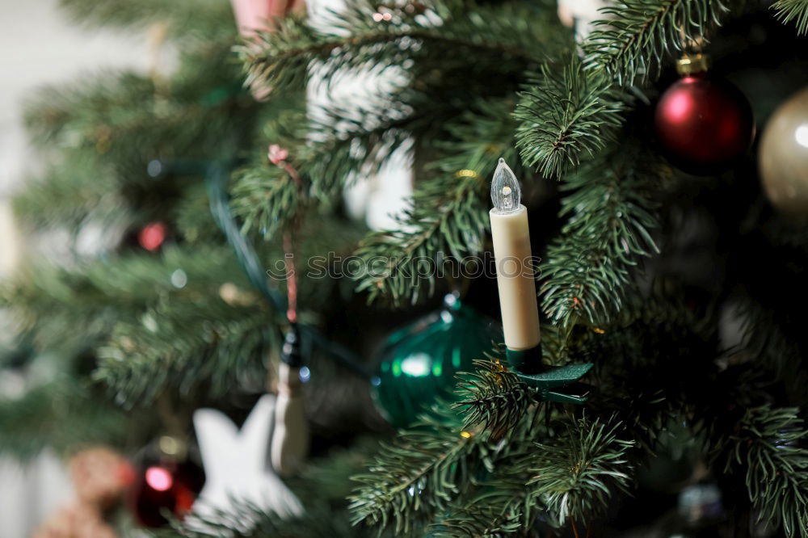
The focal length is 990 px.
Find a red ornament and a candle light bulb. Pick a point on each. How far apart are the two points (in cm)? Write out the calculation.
Red ornament: at (704, 123), depth ≈ 52.8 cm
Candle light bulb: at (505, 190), depth ≈ 47.6 cm
Difference across the image ≈ 11.8 cm
Depth difference = 52.8 − 47.6 = 5.2 cm
Distance = √(difference across the image² + depth difference²) = √(11.8² + 5.2²) = 12.9 cm
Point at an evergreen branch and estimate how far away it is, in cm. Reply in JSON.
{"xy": [440, 210], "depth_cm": 56.5}
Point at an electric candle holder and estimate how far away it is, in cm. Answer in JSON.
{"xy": [525, 296], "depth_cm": 48.3}
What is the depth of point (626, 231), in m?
0.52
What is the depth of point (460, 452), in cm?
54.0
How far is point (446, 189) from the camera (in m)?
0.58
